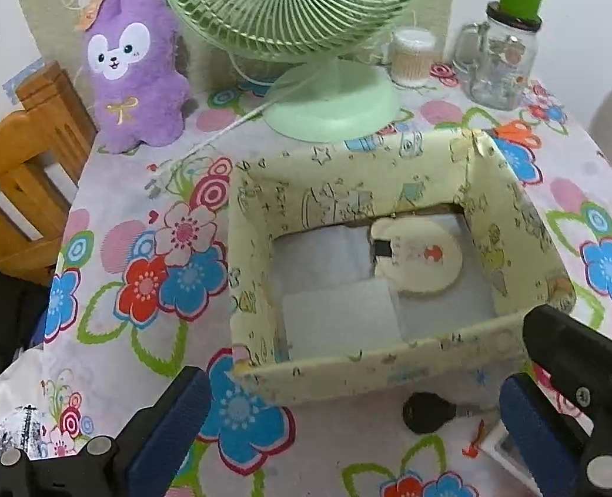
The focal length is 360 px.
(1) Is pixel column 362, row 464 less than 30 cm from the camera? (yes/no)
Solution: yes
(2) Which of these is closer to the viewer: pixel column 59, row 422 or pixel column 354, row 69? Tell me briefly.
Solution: Pixel column 59, row 422 is closer.
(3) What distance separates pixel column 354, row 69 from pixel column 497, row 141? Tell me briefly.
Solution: That's roughly 20.9 cm.
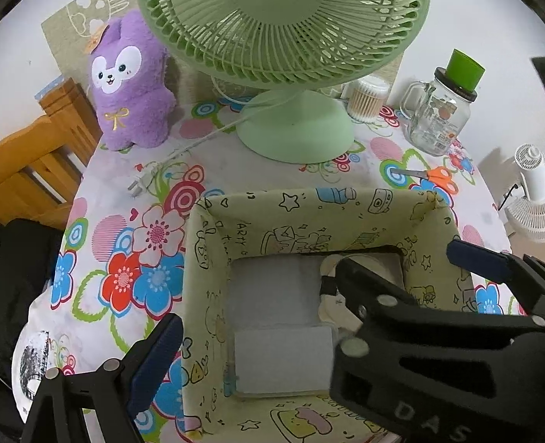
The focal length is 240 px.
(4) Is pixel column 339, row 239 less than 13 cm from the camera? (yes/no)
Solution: no
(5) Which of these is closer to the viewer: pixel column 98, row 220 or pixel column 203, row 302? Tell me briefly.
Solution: Pixel column 203, row 302 is closer.
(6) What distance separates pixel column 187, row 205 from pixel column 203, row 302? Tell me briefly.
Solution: That's roughly 16.2 cm.
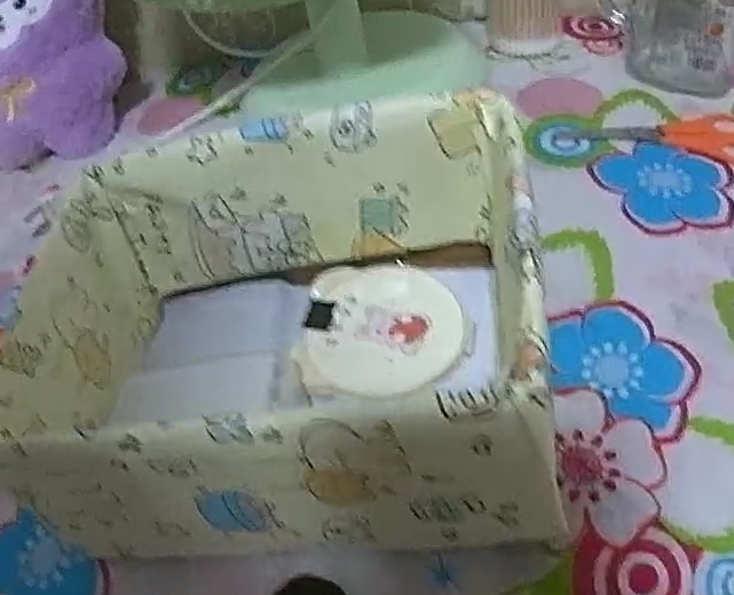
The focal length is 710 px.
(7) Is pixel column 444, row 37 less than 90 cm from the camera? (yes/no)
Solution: yes
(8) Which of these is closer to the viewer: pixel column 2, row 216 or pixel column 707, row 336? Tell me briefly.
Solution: Pixel column 707, row 336 is closer.
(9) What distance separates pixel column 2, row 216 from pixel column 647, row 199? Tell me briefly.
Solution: That's roughly 45.1 cm.
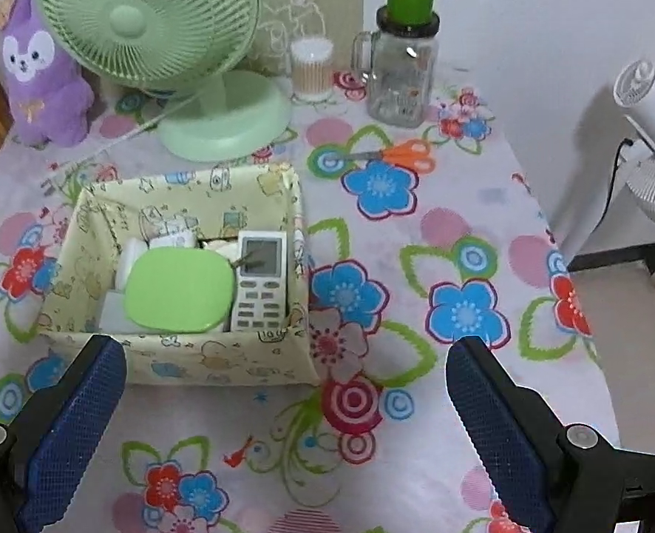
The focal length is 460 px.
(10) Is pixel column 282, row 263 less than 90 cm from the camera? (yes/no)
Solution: yes
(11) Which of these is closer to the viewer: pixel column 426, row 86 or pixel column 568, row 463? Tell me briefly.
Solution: Pixel column 568, row 463 is closer.
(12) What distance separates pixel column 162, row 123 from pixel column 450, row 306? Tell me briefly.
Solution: That's roughly 41.0 cm.
